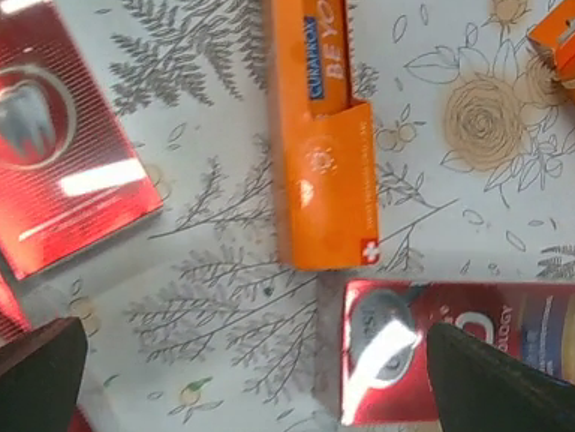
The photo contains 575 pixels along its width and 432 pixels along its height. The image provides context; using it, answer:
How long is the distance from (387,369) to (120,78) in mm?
157

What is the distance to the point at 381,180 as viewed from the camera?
10.45 inches

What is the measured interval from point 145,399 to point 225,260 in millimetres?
68

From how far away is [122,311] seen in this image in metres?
0.239

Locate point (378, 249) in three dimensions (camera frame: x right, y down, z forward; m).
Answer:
(0.035, 0.013, 0.228)

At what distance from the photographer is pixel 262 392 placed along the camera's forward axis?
0.251 metres

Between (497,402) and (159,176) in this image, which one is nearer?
(497,402)

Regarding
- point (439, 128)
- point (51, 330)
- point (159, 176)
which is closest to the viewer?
point (51, 330)

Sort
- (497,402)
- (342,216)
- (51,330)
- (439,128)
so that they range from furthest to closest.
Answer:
(439,128) > (342,216) > (51,330) > (497,402)

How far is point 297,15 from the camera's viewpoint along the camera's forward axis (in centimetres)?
22.6

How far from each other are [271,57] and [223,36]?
0.108ft

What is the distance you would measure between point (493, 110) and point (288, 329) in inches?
5.43

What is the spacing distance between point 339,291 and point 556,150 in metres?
0.136

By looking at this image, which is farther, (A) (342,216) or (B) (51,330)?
(A) (342,216)

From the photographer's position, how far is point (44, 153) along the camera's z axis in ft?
0.647

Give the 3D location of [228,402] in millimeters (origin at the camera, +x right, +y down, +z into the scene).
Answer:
(-25, 80, 247)

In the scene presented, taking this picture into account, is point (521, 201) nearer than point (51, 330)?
No

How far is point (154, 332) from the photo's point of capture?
0.792 ft

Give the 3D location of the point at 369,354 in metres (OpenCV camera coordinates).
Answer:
(0.031, 0.052, 0.221)

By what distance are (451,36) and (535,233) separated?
9.9 cm

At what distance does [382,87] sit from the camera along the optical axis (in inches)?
10.52

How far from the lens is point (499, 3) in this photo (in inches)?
11.06

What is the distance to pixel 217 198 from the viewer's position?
0.249 meters
